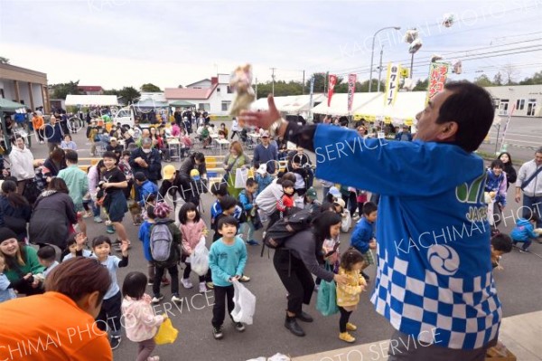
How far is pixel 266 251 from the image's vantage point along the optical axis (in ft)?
20.3

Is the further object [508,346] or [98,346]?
[508,346]

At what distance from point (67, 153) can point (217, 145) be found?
39.0ft

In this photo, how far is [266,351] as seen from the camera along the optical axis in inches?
145

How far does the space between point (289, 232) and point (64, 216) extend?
3.22 m

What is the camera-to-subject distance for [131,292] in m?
3.22

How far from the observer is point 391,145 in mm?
1211

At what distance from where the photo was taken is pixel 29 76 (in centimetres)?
3344

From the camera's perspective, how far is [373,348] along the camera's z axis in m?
3.60

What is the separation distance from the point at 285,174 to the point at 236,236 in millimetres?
2888

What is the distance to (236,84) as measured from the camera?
4.68 ft

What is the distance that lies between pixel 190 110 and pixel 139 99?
11705 mm

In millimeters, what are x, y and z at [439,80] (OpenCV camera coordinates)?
(6439, -3798, 13102)

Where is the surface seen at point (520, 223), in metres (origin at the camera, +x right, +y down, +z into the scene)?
(4.59, 0.80, 6.30)

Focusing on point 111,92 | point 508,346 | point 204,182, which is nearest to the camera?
point 508,346

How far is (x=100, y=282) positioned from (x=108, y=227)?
19.6 feet

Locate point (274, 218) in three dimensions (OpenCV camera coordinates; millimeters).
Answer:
(55, 658, 5949)

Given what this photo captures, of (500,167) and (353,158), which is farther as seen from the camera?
(500,167)

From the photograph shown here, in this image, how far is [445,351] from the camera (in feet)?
4.74

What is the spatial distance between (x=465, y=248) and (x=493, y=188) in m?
6.64

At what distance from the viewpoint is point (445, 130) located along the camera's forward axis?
1295 millimetres

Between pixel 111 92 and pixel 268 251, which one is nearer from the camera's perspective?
pixel 268 251

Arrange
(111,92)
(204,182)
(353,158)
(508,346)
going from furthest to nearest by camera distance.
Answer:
1. (111,92)
2. (204,182)
3. (508,346)
4. (353,158)
